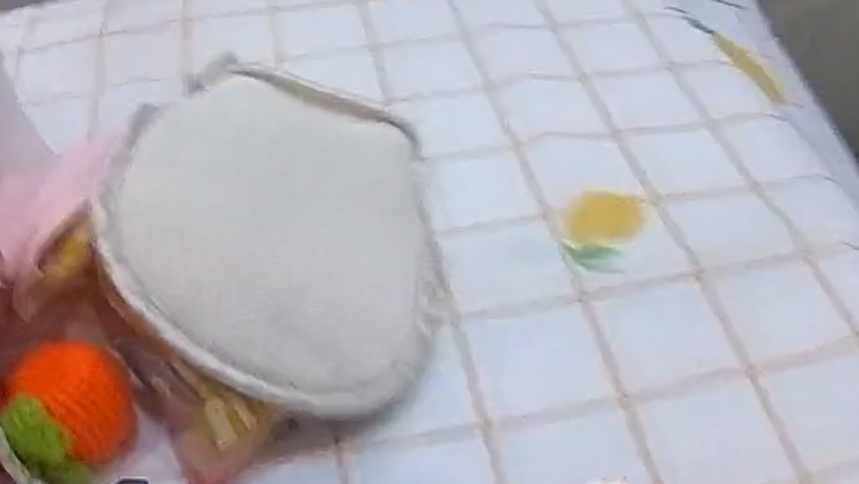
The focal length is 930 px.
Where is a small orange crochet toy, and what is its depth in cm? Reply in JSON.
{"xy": [67, 398], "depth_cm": 27.3}
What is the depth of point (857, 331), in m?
0.31
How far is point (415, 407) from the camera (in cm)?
30.7
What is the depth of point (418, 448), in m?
0.29
